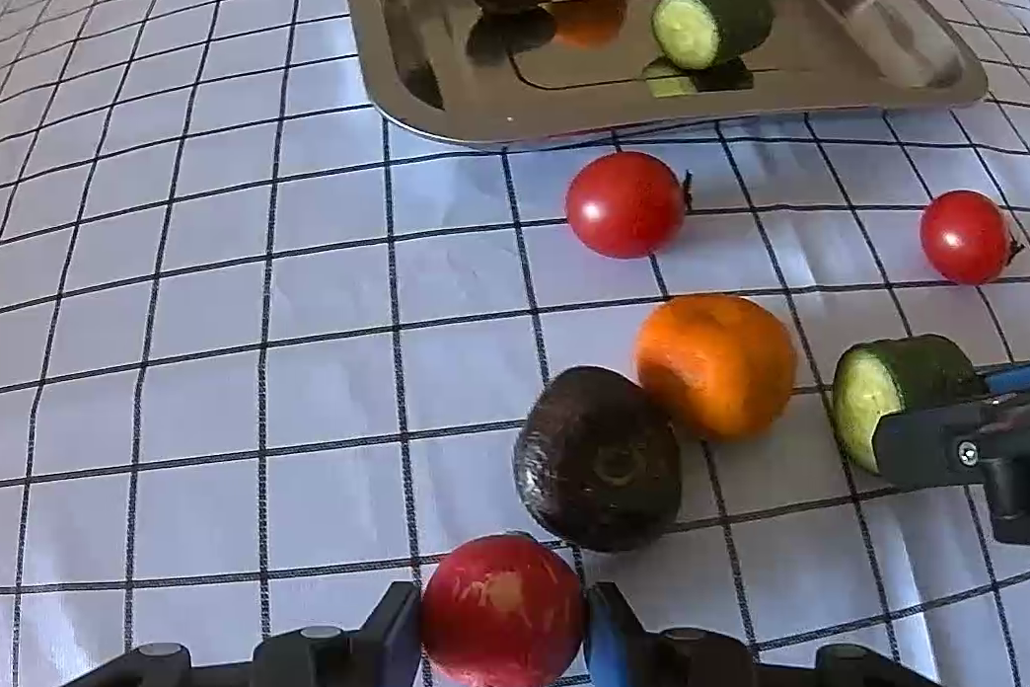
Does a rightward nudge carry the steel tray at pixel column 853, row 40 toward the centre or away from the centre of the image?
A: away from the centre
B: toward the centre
A
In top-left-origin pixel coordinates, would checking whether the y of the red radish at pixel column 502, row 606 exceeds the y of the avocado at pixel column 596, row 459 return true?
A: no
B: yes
B
